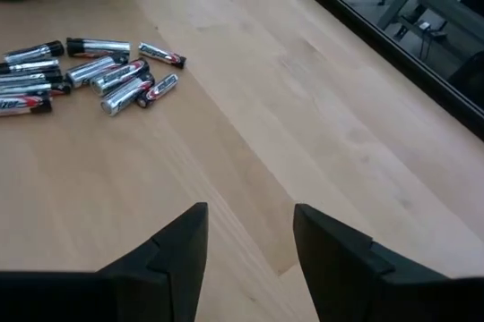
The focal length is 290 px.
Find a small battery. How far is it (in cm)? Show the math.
Position in the image: (111, 79)
Opposite edges: (93, 88), (146, 62)
Size in the image = √((146 − 93)² + (88 − 62)²) = 59 px
Real size ≈ 4.9 cm
Distance from the camera = focal length × real size ÷ size in the image = 290 × 4.9 ÷ 59 = 24.1 cm
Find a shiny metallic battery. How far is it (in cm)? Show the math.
Position in the image: (79, 75)
Opposite edges: (67, 80), (127, 59)
Size in the image = √((127 − 67)² + (80 − 59)²) = 64 px
Real size ≈ 5.1 cm
Distance from the camera = focal length × real size ÷ size in the image = 290 × 5.1 ÷ 64 = 23.1 cm
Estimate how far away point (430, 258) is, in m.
0.227
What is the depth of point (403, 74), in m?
0.404
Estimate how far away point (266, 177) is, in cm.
22.6
